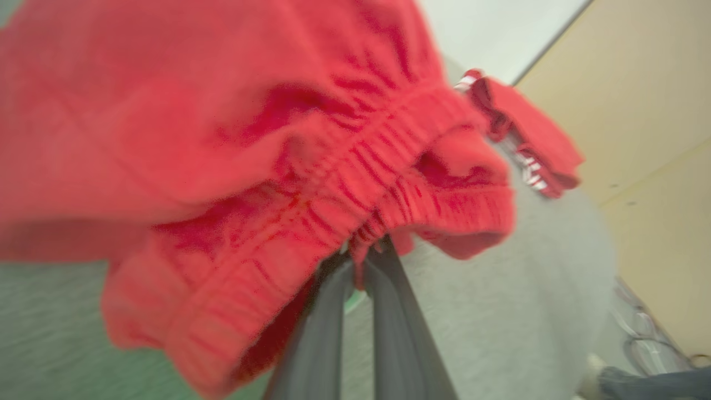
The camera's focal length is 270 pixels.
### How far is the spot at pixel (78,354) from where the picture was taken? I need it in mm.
72 millimetres

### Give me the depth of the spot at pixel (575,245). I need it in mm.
275 millimetres

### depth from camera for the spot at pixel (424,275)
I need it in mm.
151 millimetres

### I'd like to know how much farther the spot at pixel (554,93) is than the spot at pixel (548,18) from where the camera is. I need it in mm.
189 millimetres

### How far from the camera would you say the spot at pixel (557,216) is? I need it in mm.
288 millimetres

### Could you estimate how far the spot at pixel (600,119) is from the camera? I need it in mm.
916 millimetres

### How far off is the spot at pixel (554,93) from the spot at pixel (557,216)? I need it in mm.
1018 millimetres

